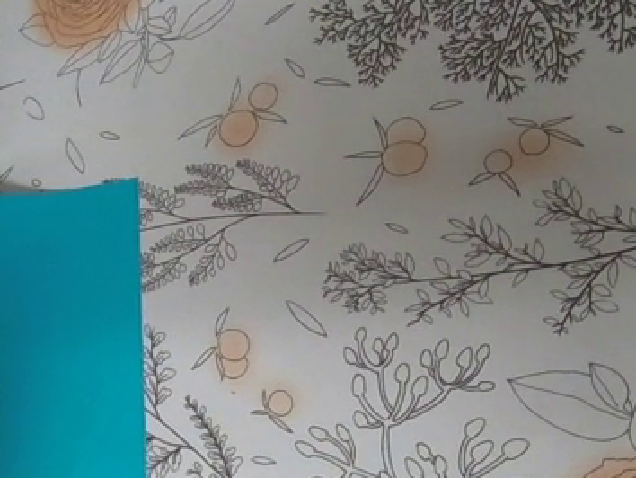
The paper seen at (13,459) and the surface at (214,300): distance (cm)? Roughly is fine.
8 centimetres.

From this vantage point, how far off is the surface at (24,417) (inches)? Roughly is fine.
8 inches.

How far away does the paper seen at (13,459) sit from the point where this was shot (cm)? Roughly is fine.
20 centimetres.

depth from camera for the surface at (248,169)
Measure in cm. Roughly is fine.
20 centimetres.

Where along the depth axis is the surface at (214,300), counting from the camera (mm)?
192 millimetres.

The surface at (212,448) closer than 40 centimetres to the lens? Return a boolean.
True

